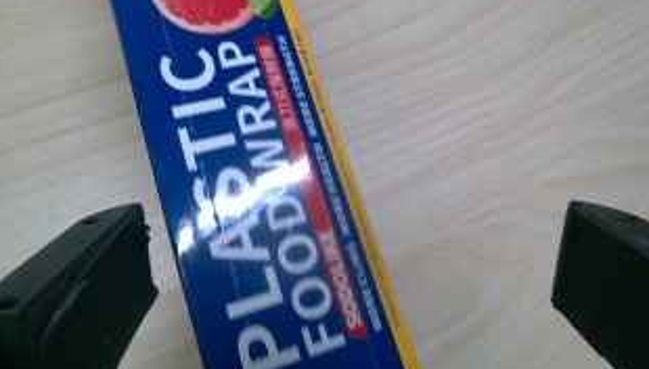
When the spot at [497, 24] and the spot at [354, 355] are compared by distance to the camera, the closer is the spot at [354, 355].
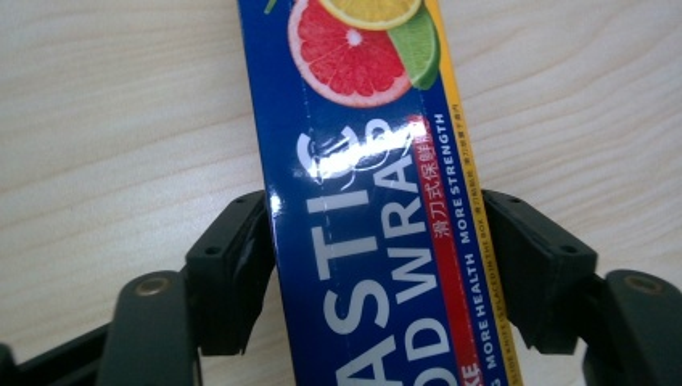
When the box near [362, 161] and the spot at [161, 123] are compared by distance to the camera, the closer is the box near [362, 161].
